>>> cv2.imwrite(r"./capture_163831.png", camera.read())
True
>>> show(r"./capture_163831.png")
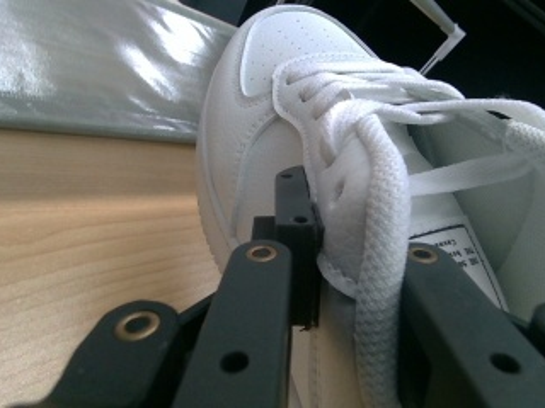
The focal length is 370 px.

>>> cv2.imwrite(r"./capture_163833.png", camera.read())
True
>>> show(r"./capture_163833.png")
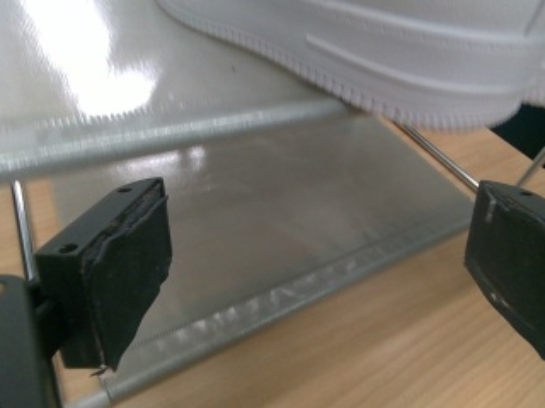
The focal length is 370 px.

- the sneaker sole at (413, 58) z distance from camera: 13.9 cm
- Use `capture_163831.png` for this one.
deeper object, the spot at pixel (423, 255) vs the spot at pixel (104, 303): the spot at pixel (104, 303)
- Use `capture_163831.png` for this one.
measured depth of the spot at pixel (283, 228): 8.5 cm
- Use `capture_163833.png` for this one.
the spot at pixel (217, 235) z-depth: 34.9 cm
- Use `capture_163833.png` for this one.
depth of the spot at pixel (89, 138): 13.0 cm
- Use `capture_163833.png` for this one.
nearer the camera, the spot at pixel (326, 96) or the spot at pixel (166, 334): the spot at pixel (326, 96)
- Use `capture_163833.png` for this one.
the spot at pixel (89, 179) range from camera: 37.6 cm
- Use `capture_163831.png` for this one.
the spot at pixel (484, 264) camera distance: 11.1 cm
